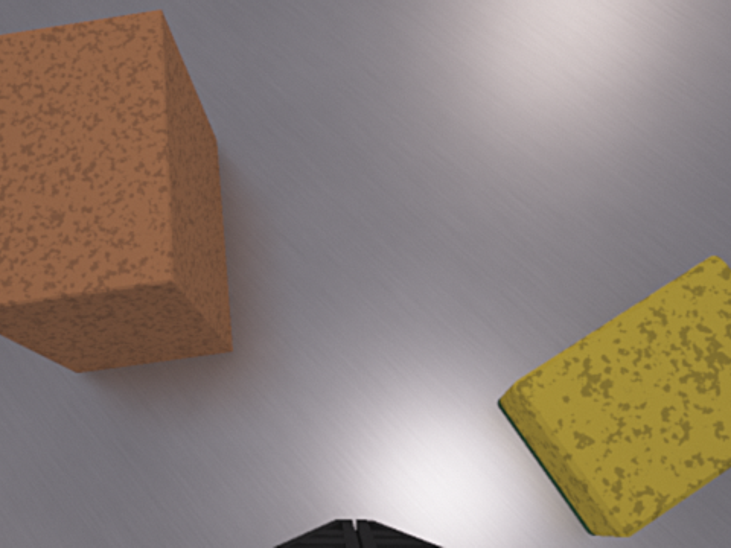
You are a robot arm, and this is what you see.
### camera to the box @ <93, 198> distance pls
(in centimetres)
By my estimate, the box @ <93, 198> is 20.8 centimetres from the camera.

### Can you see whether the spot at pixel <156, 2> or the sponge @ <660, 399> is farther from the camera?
Between the spot at pixel <156, 2> and the sponge @ <660, 399>, the more distant from the lens is the spot at pixel <156, 2>.

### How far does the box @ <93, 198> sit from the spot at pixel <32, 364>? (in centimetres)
Measured point to point, the spot at pixel <32, 364> and the box @ <93, 198> are 11.2 centimetres apart.

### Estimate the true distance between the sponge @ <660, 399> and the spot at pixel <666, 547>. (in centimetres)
The spot at pixel <666, 547> lies at a distance from the sponge @ <660, 399> of about 6.1 centimetres.

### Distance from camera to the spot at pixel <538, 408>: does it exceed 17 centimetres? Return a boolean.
True

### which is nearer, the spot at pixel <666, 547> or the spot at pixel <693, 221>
Of the spot at pixel <666, 547> and the spot at pixel <693, 221>, the one in front from the camera's view is the spot at pixel <666, 547>.

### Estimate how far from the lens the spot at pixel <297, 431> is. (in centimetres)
The spot at pixel <297, 431> appears at a camera distance of 27.0 centimetres.

